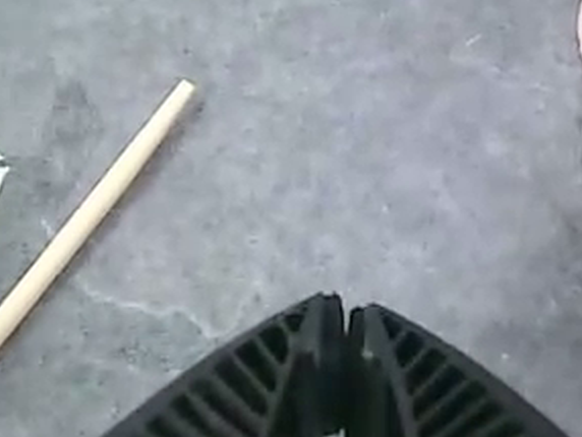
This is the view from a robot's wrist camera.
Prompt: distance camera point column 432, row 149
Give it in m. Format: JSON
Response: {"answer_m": 0.206}

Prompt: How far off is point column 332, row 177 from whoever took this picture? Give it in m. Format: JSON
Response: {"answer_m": 0.210}

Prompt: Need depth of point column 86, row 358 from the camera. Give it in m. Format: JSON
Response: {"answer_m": 0.213}

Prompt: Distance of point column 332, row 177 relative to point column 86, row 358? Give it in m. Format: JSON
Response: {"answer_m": 0.068}

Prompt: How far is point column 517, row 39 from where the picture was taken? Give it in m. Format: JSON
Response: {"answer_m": 0.209}

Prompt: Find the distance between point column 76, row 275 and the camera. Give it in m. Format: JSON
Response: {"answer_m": 0.221}

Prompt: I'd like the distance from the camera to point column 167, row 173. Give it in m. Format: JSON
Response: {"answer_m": 0.222}

